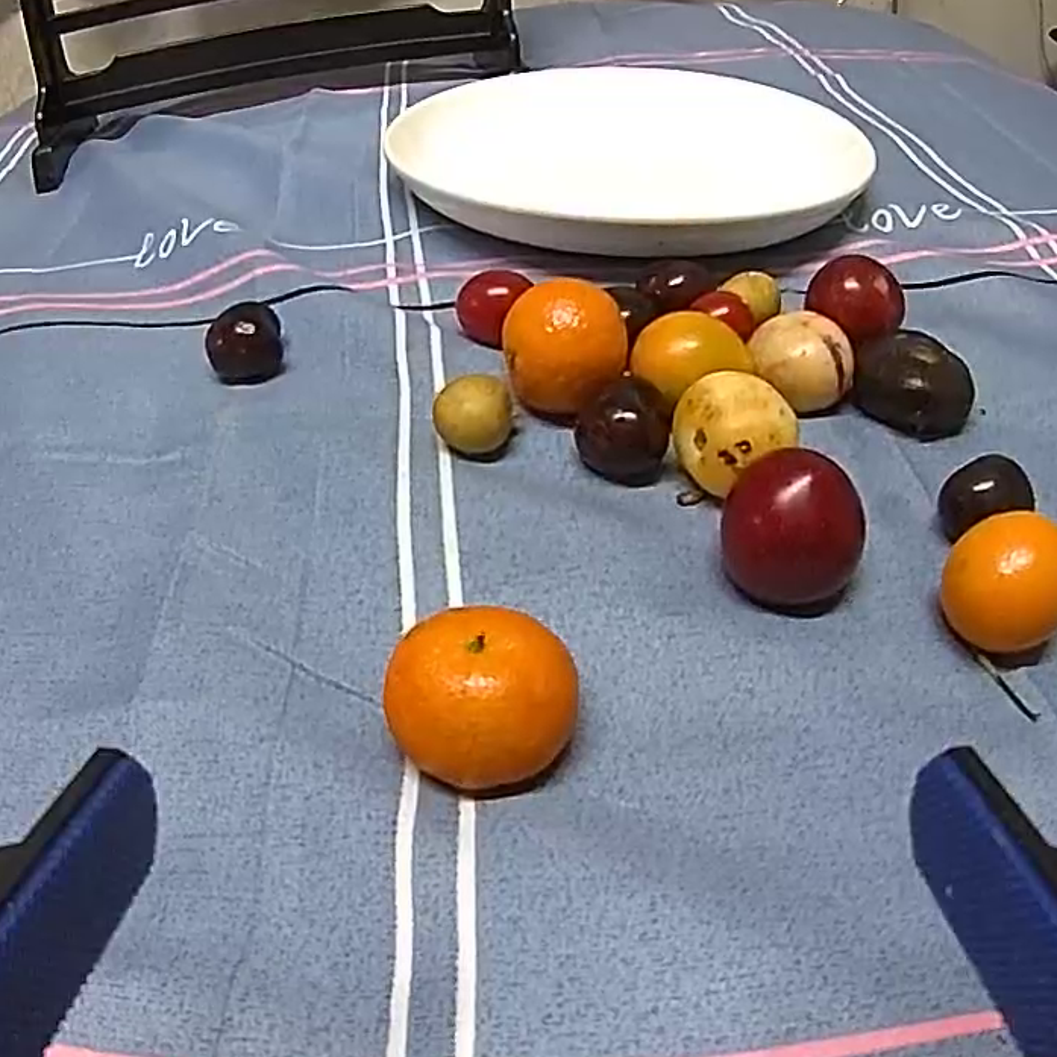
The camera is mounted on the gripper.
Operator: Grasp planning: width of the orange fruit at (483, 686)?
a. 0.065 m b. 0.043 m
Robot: b
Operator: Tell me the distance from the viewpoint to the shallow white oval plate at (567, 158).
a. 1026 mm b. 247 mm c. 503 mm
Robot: c
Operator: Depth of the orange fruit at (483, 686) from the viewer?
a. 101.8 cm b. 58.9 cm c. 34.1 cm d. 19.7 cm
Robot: d
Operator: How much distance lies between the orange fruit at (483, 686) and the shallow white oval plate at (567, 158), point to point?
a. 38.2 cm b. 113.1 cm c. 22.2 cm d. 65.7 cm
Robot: a
